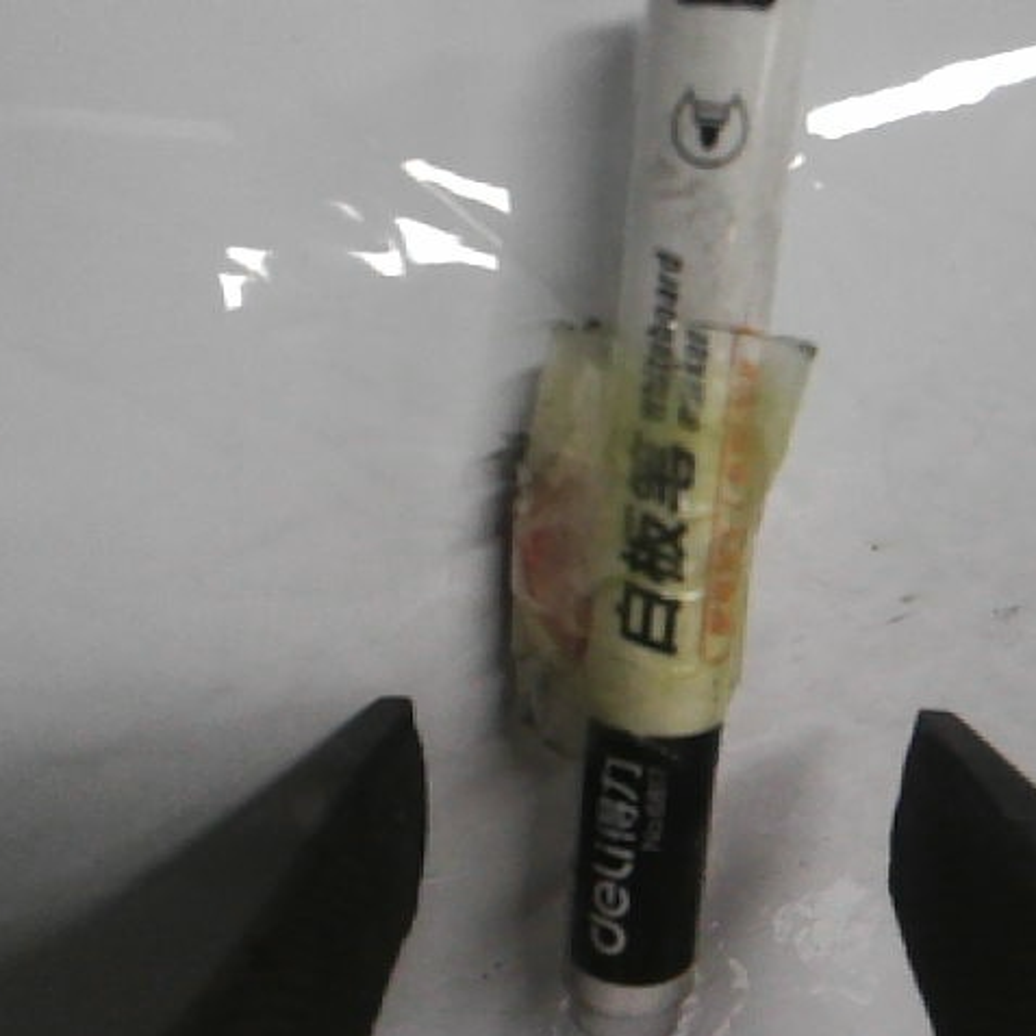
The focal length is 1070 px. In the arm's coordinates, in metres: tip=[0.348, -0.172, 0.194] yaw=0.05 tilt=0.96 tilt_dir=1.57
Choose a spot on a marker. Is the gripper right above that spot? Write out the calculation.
Marker: at (672, 546)
Spot straight below the gripper: (657, 782)
Offset right in the picture ~ -0.003 m
Offset up in the picture ~ 0.009 m
Picture right, in the arm's axes = (cos(yaw), sin(yaw)) = (cos(0.05), sin(0.05)) = (0.999, 0.050)
Picture up, in the arm's axes = (-sin(yaw), cos(yaw)) = (-0.050, 0.999)
Move = offset right * picture right + offset up * picture up = -0.003 * (0.999, 0.050) + 0.009 * (-0.050, 0.999) = (-0.003, 0.009) m
New position = tip + move = (0.348, -0.172) + (-0.003, 0.009) = (0.345, -0.163) m
Distance to move = sqrt((-0.003)**2 + 0.009**2) = 0.009 m
Lined up (within 0.02 m)? 0.009 < 0.02, so yes
